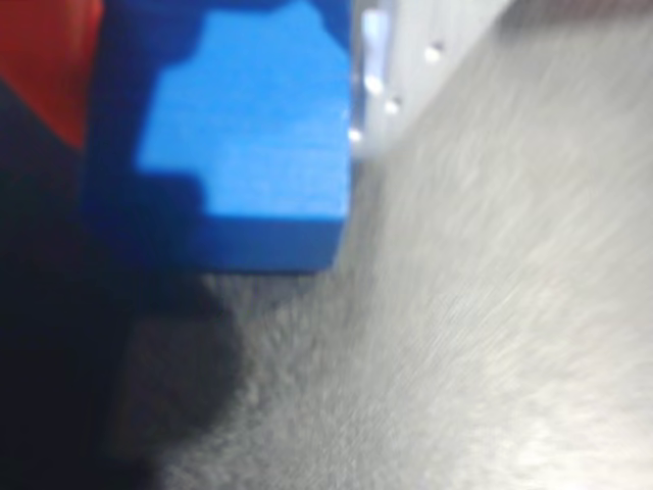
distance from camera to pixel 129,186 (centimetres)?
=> approximately 8.9 cm
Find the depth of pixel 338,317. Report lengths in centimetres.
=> approximately 11.1 cm
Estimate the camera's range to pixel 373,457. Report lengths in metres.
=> approximately 0.105 m
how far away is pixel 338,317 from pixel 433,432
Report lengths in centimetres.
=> approximately 2.4 cm
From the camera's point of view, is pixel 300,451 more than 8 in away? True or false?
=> false
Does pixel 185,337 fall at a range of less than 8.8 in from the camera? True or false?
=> true
